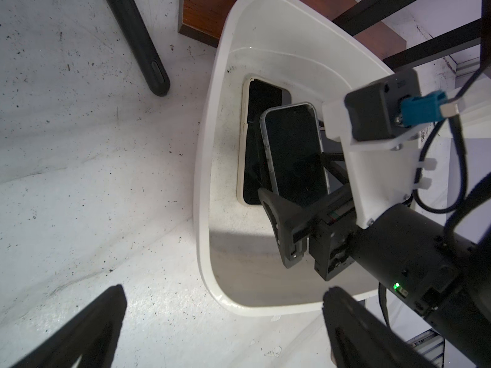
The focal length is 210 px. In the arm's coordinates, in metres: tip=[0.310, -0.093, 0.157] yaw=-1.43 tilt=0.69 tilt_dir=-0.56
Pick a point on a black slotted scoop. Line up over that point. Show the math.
Black slotted scoop: at (126, 13)
Going straight down, the gripper lands at: (165, 237)
Error right in the picture ≈ -0.042 m
Error up in the picture ≈ 0.198 m
Picture right, in the arm's axes = (cos(yaw), sin(yaw)) = (cos(-1.43), sin(-1.43)) = (0.140, -0.990)
Picture up, in the arm's axes = (-sin(yaw), cos(yaw)) = (0.990, 0.140)
Move = error right · picture right + error up · picture up = -0.042 · (0.140, -0.990) + 0.198 · (0.990, 0.140) = (0.190, 0.069) m
Target = tip + move = (0.310, -0.093) + (0.190, 0.069) = (0.500, -0.024) m
Length of the move = √(0.190² + 0.069²) = 0.202 m
Lined up already (within 0.02 m)? 0.202 ≥ 0.02, so no
